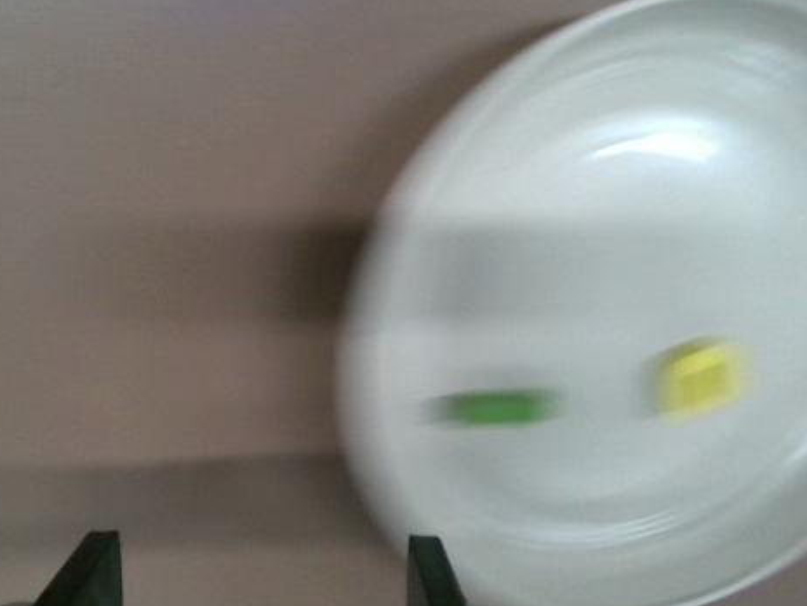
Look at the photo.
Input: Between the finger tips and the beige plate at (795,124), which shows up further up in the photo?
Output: The beige plate at (795,124).
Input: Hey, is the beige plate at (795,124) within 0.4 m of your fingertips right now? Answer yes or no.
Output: Yes.
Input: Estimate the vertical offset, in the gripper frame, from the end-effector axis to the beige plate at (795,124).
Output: 0.114 m up.
